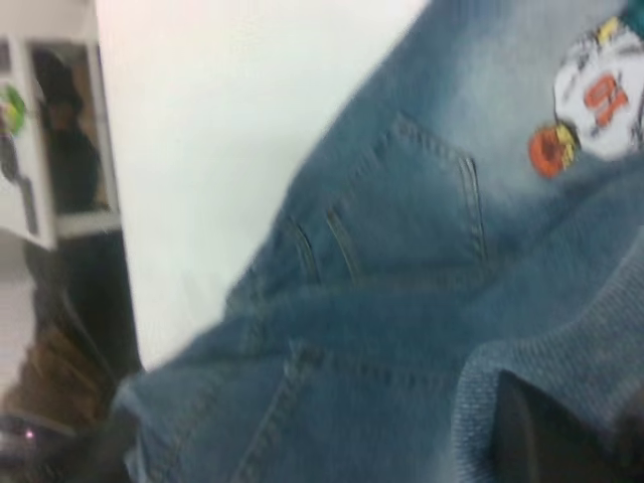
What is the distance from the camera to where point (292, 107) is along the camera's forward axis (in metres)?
0.513

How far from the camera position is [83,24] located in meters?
0.875

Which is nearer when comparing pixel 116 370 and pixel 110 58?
pixel 110 58

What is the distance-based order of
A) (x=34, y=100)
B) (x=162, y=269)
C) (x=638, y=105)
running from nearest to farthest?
(x=638, y=105), (x=162, y=269), (x=34, y=100)

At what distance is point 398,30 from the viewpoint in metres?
0.414

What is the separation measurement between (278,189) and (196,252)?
18.3cm

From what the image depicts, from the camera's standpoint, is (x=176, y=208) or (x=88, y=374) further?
(x=88, y=374)

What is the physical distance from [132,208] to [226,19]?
329 mm

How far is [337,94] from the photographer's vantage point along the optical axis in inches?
18.44

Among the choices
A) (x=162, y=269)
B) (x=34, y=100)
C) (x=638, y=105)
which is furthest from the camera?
(x=34, y=100)

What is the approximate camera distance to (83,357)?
2010 mm

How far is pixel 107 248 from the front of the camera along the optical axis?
1992mm

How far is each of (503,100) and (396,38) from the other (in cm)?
9.4

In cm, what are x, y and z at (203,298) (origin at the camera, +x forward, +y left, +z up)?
(69.8, 12.9, -5.8)

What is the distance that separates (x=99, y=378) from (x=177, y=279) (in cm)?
141.2

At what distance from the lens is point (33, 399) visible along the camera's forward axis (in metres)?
1.897

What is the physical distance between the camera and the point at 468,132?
37.7 cm

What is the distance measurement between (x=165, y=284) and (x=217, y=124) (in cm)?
25.4

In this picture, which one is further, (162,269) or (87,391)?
(87,391)

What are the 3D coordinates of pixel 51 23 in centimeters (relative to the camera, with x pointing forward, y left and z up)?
(87.2, 37.4, 31.6)

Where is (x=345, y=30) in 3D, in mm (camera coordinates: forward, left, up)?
(453, -21, 160)

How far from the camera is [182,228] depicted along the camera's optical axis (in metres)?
0.705

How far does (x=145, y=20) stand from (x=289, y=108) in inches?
10.72
